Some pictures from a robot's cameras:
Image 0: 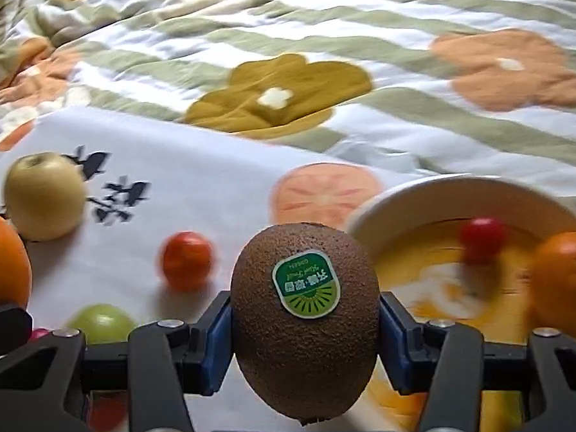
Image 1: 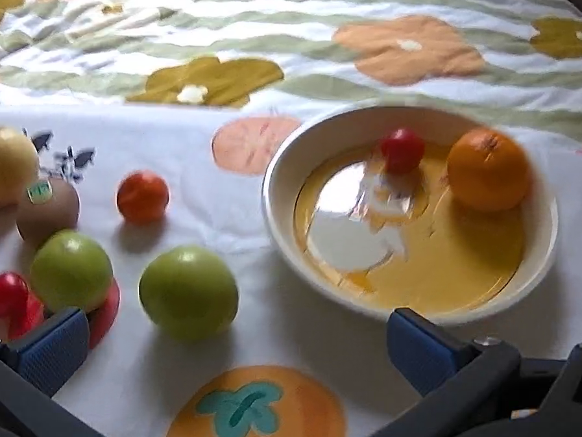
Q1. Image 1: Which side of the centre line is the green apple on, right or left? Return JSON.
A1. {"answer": "left"}

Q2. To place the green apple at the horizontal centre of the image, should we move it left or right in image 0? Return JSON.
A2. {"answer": "right"}

